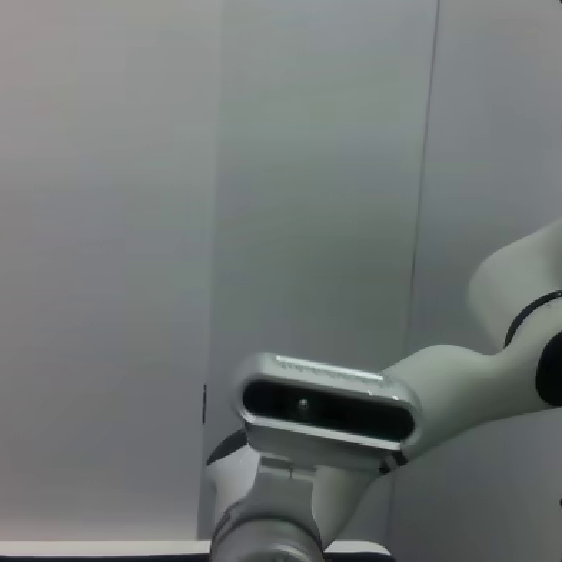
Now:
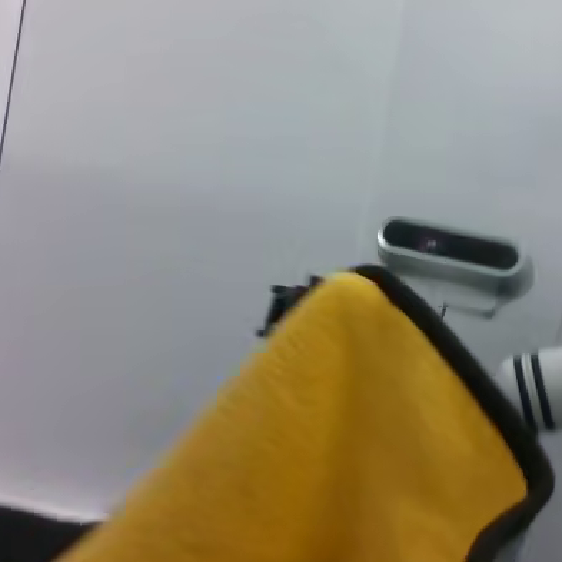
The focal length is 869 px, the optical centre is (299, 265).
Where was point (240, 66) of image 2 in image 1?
[49, 32]
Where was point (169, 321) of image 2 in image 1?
[13, 326]
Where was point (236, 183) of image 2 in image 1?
[65, 167]
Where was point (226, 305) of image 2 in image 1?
[75, 300]
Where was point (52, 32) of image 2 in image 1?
out of view
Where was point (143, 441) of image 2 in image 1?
[5, 455]
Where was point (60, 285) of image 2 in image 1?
out of view
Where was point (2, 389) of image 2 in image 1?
out of view
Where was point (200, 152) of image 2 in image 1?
[18, 136]
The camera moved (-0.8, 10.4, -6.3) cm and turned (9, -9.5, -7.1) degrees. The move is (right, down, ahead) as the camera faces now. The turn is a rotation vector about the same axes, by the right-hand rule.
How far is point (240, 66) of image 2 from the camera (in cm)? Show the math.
Match in image 1: (49, 32)
Lens distortion: small
Corrected for the turn = (49, 32) rotated by (-9, 9.5, 7.1) degrees = (225, 160)
Disparity in y = 160 - 66 = 94 px
Pixels from centre = 160 - 265 = -105 px
Depth = (focal length · move down - pixels from centre · move ahead) / disparity = (869 · 10.4 - (-105) · (-6.3)) / 94 = (9037.6 - 661.5) / 94 = 8376.1 / 94 = 89.1 cm
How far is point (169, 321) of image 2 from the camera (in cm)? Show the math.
Match in image 1: (13, 326)
Lens distortion: small
Corrected for the turn = (13, 326) rotated by (-9, 9.5, 7.1) degrees = (148, 434)
Disparity in y = 434 - 321 = 113 px
Pixels from centre = 434 - 265 = 169 px
Depth = (focal length · move down - pixels from centre · move ahead) / disparity = (869 · 10.4 - 169 · (-6.3)) / 113 = (9037.6 - (-1064.7)) / 113 = 10102.3 / 113 = 89.4 cm
